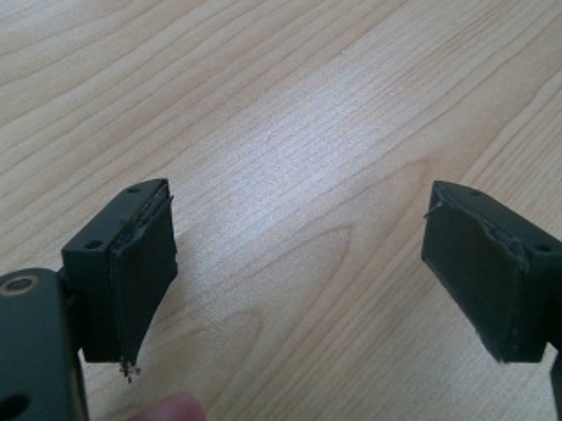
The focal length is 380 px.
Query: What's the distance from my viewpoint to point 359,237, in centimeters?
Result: Estimated at 12.3 centimeters.
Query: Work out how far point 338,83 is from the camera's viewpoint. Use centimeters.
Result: I'd estimate 14.5 centimeters.
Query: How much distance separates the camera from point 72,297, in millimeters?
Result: Point 72,297 sits about 69 millimeters away.
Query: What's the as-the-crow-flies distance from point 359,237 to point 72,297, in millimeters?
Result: My estimate is 84 millimeters.
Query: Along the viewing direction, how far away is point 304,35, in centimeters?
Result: It's about 15.2 centimeters away.
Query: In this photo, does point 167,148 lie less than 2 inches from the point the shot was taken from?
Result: Nope.
